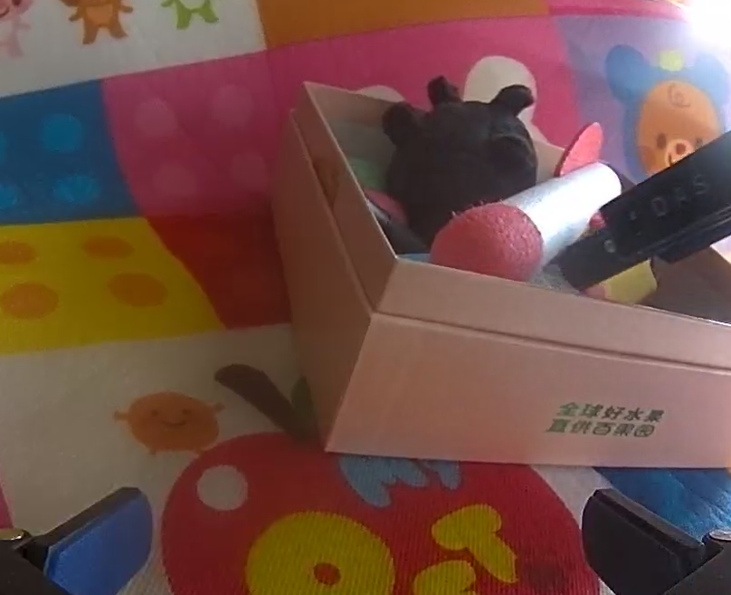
### Locate a bright cartoon patchwork mat with one point.
x=73, y=276

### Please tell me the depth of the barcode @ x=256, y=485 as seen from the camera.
I can't see the barcode here.

### Locate a pink box and estimate the distance from the camera (centimeters).
x=544, y=367, 20.5 cm

